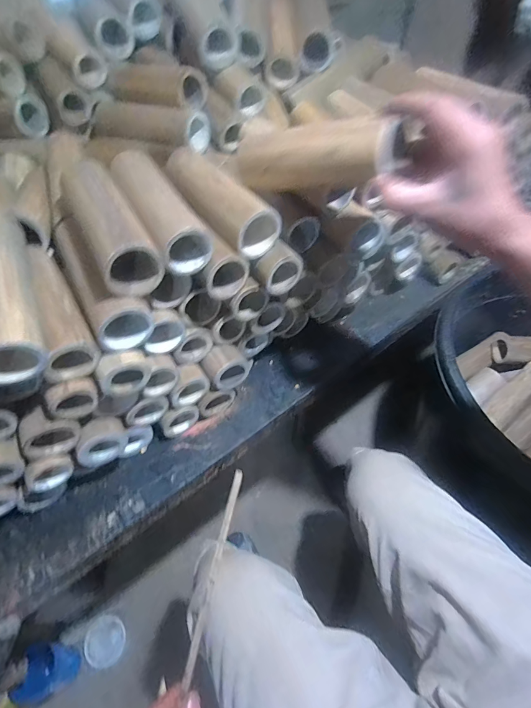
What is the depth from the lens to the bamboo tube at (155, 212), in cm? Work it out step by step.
Edge pixels: (128, 149), (200, 270)
Physical span across the line of sight ≈ 15.8 cm
Apparent span = √((200 − 128)² + (270 − 149)²) = 141 px
Focal length ≈ 370 px
Depth = focal length × physical span / apparent span = 370 × 15.8 / 141 = 41.5 cm
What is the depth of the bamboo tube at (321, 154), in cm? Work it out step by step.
Edge pixels: (234, 166), (406, 147)
Physical span across the line of sight ≈ 17.0 cm
Apparent span = √((406 − 234)² + (166 − 147)²) = 173 px
Depth = focal length × physical span / apparent span = 370 × 17.0 / 173 = 36.4 cm
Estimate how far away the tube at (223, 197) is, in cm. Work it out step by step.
Edge pixels: (168, 160), (273, 245)
Physical span across the line of sight ≈ 15.7 cm
Apparent span = √((273 − 168)² + (245 − 160)²) = 135 px
Depth = focal length × physical span / apparent span = 370 × 15.7 / 135 = 43.0 cm
